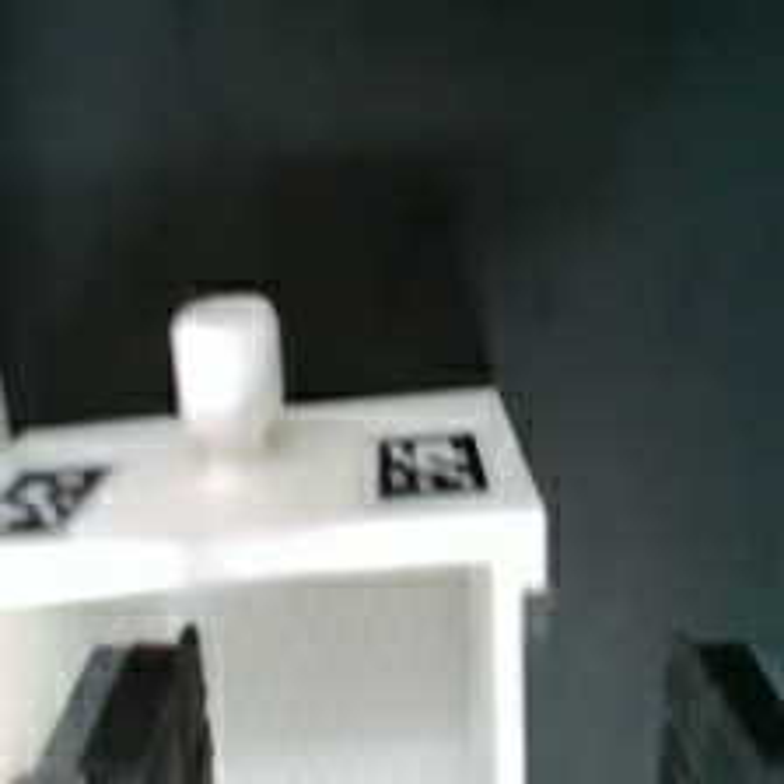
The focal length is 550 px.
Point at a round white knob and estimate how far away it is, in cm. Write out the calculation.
Pixel: (229, 362)
Endpoints: (178, 377), (282, 366)
Size in pixels = √((282 − 178)² + (377 − 366)²) = 105 px
Physical size ≈ 1.9 cm
Depth = focal length × physical size ÷ size in pixels = 550 × 1.9 ÷ 105 = 10.0 cm
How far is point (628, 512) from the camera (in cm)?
14.0
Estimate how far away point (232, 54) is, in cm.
12.1
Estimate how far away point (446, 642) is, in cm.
14.4
